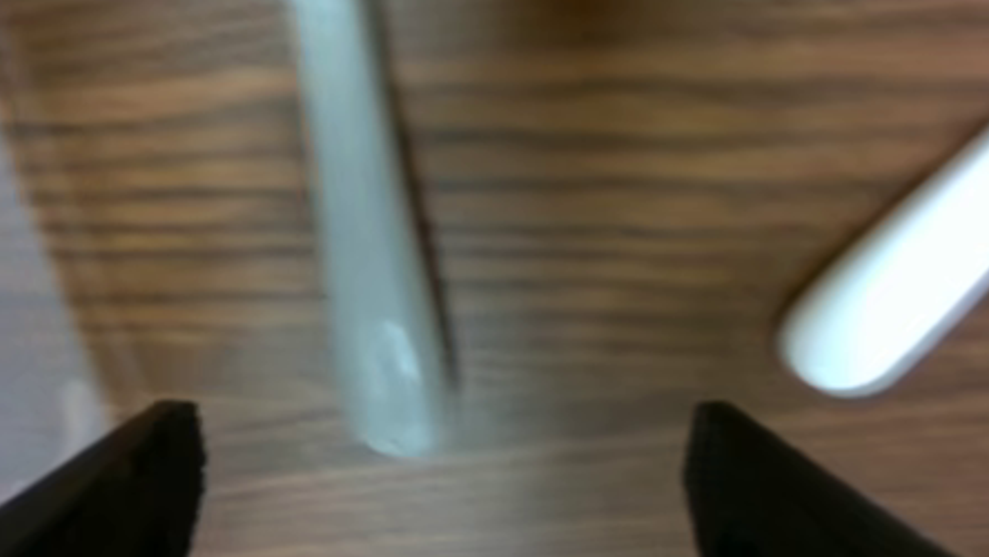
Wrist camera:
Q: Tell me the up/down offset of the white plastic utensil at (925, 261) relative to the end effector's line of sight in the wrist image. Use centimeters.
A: up 0.4 cm
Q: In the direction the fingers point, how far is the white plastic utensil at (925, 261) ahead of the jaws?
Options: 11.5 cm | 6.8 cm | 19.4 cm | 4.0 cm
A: 4.0 cm
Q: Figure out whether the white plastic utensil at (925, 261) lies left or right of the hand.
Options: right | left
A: right
